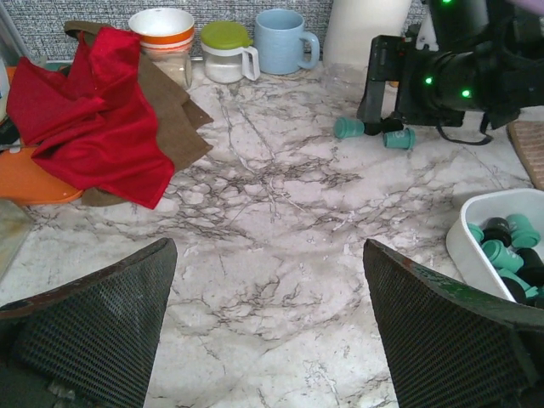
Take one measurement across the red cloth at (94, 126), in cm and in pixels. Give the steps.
Real size ≈ 17.5 cm
Opposite edges: (31, 144), (153, 111)
Size in pixels = sqrt((153 - 31)^2 + (144 - 111)^2) = 126 px
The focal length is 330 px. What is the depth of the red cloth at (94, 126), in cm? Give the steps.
Distance = focal length * real size / size in pixels = 330 * 17.5 / 126 = 45.8 cm
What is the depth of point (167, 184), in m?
0.48
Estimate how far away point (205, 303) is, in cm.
38.7
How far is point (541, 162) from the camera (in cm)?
54.1
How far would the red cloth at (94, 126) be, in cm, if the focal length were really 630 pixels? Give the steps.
Distance = focal length * real size / size in pixels = 630 * 17.5 / 126 = 87.5 cm
